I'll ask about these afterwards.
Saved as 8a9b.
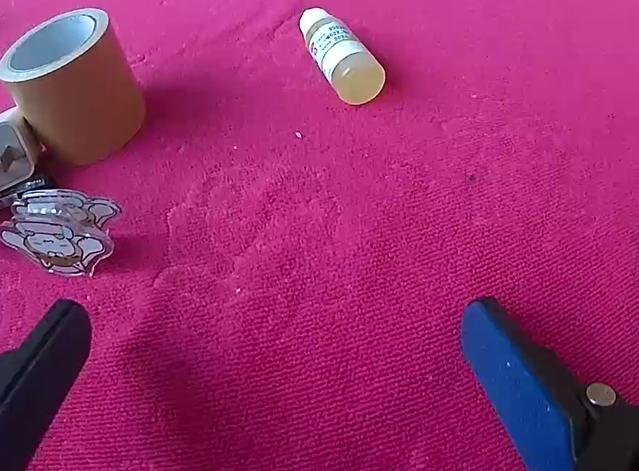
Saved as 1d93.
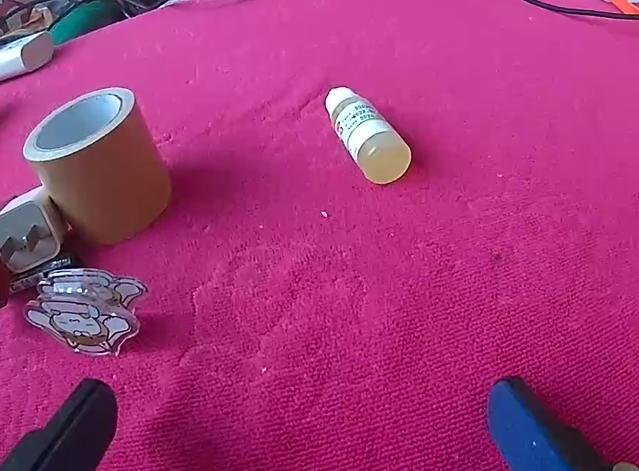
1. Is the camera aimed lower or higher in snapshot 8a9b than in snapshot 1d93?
Lower.
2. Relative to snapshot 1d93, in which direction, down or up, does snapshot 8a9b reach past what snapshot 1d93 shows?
Down.
